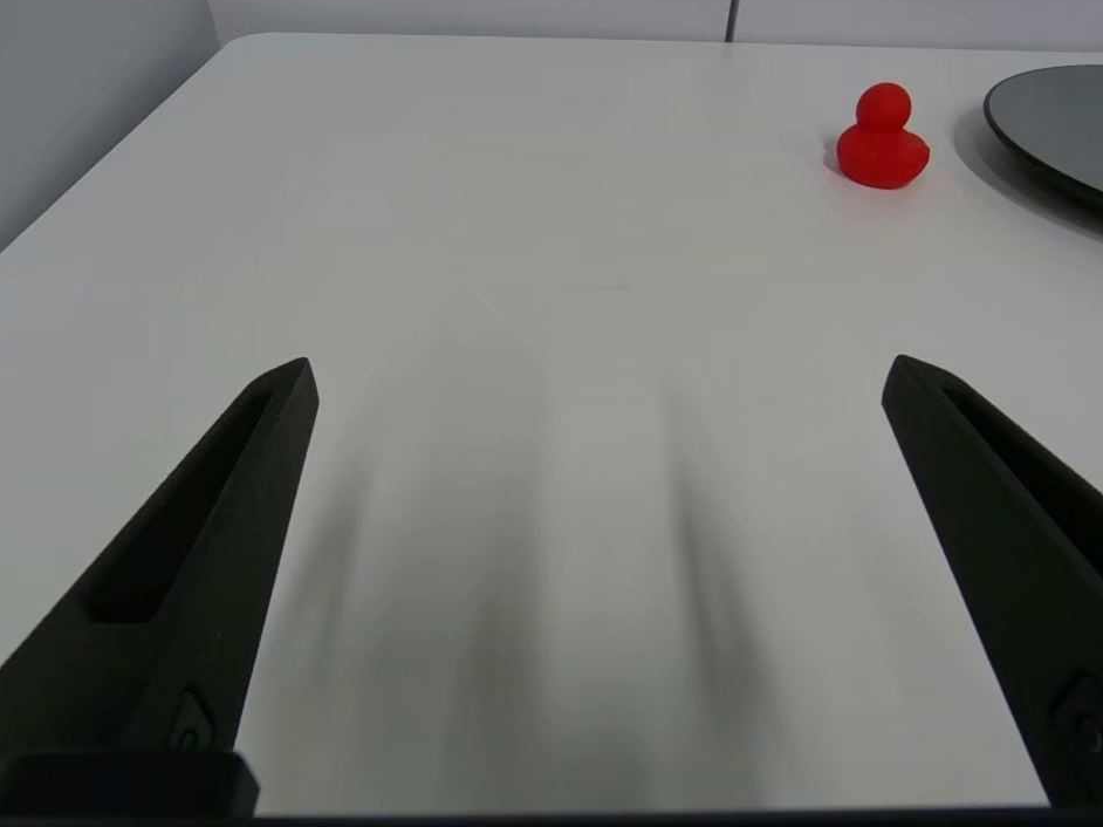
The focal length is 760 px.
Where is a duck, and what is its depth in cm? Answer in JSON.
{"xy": [883, 137], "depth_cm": 38.2}
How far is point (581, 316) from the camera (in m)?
0.307
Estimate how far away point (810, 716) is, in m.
0.185
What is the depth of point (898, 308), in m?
0.314
